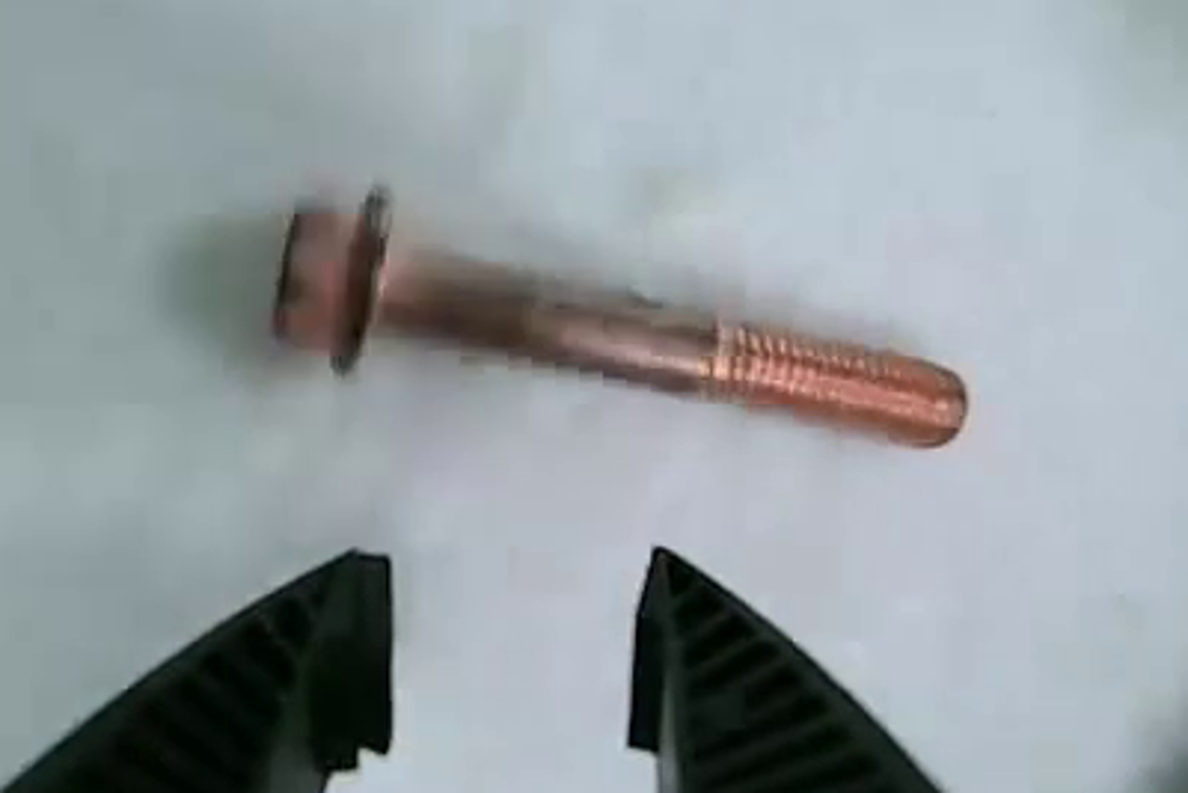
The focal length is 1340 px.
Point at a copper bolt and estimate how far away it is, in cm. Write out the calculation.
Pixel: (351, 283)
Endpoints: (282, 270), (857, 345)
Span in the image = sqrt((857 - 282)**2 + (345 - 270)**2) = 580 px
Real span ~ 7.5 cm
Depth = focal length * real span / span in the image = 1340 * 7.5 / 580 = 17.3 cm
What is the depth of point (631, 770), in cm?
18.2
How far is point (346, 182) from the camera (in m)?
0.175
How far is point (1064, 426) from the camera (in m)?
0.180
